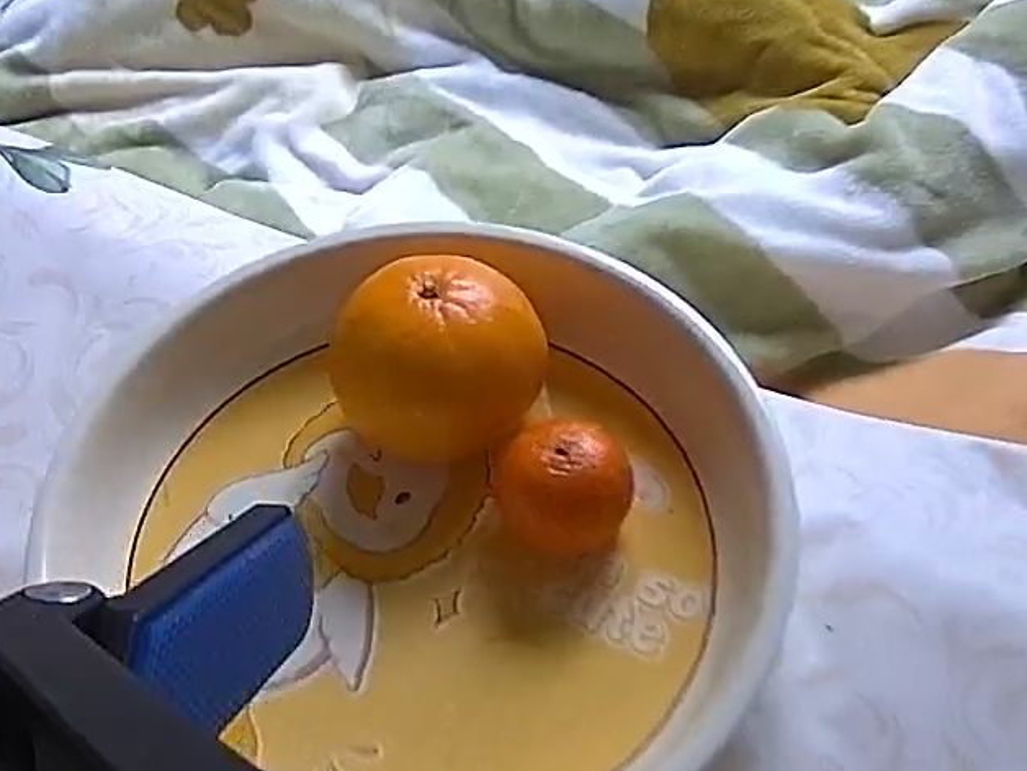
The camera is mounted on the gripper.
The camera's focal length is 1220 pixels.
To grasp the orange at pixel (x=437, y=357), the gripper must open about 2.3in.
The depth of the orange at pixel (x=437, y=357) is 11.9in.
